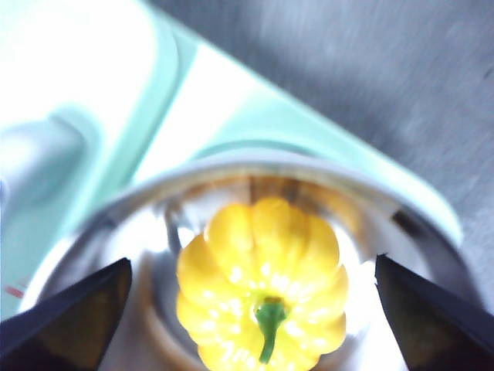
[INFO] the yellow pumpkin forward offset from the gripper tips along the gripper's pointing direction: 10 mm
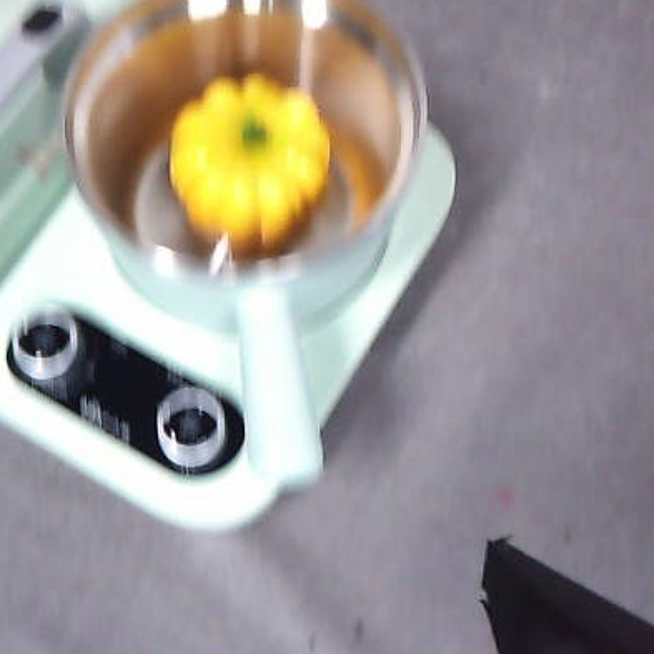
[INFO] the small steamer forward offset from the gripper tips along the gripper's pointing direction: 263 mm
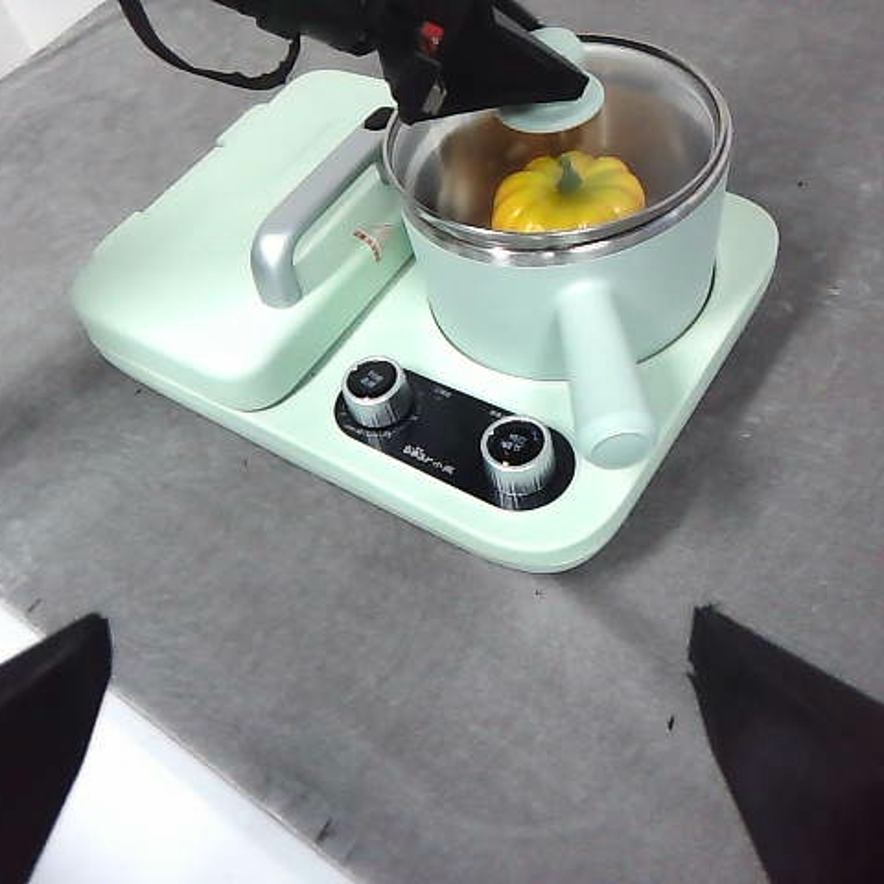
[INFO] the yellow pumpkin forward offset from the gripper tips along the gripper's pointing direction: 338 mm
